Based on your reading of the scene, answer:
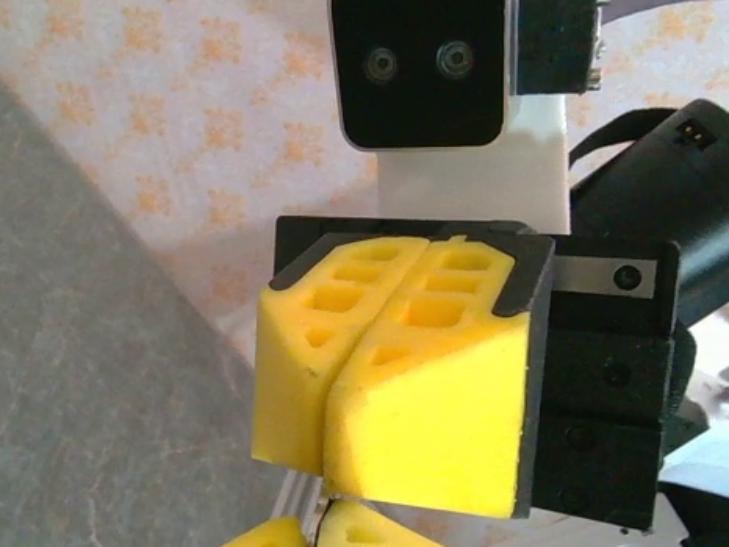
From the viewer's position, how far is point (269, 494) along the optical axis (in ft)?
2.080

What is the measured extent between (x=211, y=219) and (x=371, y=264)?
647mm

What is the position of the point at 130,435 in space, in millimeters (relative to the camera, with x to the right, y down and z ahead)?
(-207, 143, 519)

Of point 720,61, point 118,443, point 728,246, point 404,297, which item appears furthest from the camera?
point 720,61

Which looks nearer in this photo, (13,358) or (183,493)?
(13,358)

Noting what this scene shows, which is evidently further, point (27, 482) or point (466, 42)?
point (27, 482)

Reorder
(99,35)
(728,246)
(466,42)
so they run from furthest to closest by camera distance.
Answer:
(99,35) > (728,246) > (466,42)

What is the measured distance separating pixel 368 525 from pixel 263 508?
57.7 centimetres

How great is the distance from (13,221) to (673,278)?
0.576 m

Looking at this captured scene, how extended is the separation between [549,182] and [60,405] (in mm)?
448

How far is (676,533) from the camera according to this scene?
1.383 feet

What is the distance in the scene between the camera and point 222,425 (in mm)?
640

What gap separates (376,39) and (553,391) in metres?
0.095

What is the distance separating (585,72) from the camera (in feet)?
0.482

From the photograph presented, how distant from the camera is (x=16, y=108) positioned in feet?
2.204

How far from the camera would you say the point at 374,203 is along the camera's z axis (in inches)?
28.05

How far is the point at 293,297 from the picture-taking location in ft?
0.367

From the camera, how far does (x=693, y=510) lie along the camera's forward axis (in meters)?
0.423

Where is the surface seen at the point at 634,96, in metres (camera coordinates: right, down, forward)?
(0.264, -0.174, 0.642)

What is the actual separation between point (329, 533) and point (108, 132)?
2.435 ft

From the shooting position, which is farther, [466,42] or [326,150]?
[326,150]

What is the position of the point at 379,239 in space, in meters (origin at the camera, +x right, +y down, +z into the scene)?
(0.003, -0.007, 0.140)

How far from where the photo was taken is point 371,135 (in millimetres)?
162
